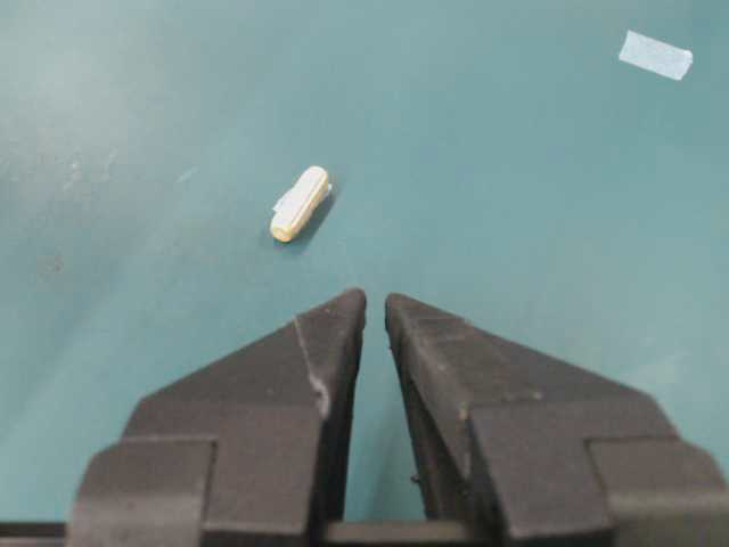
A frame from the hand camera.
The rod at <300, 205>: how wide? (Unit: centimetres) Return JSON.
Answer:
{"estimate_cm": 1.1}
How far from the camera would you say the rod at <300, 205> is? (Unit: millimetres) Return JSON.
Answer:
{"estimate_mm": 207}
